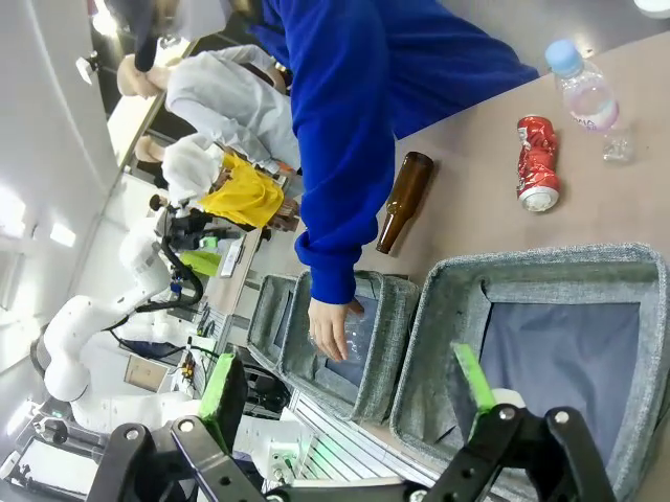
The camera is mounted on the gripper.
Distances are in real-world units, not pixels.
Prompt: Pixel x=427, y=158 and pixel x=156, y=83: distance?
Response: roughly 112.4 cm

Prompt: Roughly how far is the Can basket near x=523, y=267 from the red can near x=536, y=161 in the actual scene?
Response: roughly 15.1 cm

Prompt: Depth ordering question: pixel x=156, y=83 in front of the red can near x=536, y=161 relative to the camera?
Response: no

Prompt: Not the pixel distance, the real one: how far is pixel x=401, y=245 from pixel x=409, y=305?
Response: roughly 18.3 cm

